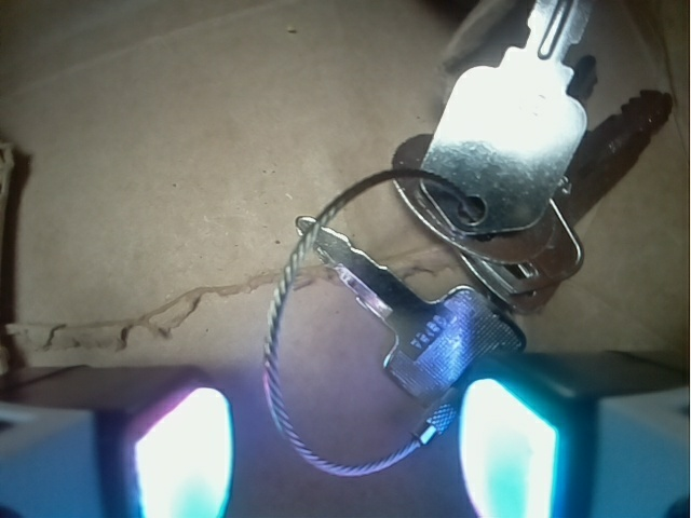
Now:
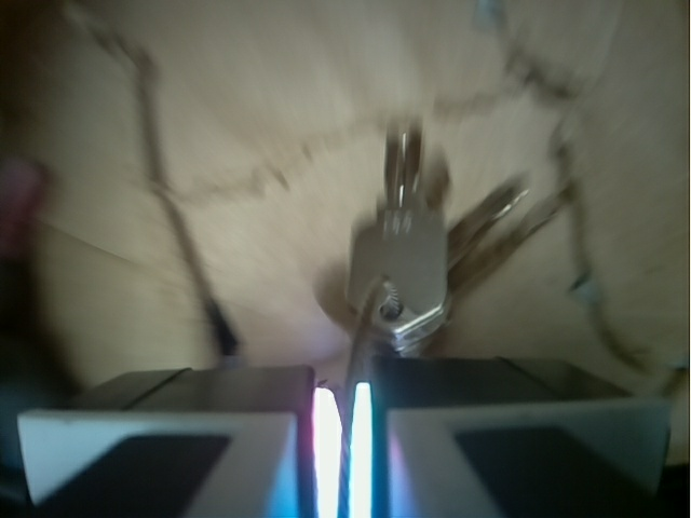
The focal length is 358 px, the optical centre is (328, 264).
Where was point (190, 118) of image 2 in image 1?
[47, 231]
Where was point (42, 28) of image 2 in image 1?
out of view
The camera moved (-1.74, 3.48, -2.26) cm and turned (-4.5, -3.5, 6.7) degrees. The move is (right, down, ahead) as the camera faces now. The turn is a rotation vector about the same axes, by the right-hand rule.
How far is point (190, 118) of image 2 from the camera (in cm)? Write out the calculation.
Match in image 1: (47, 231)
Lens distortion: too large to triangulate
Estimated depth ≈ 9.8 cm
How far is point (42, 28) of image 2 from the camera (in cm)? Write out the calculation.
Match in image 1: out of view, so can't triangulate
Estimated depth ≈ 9.7 cm
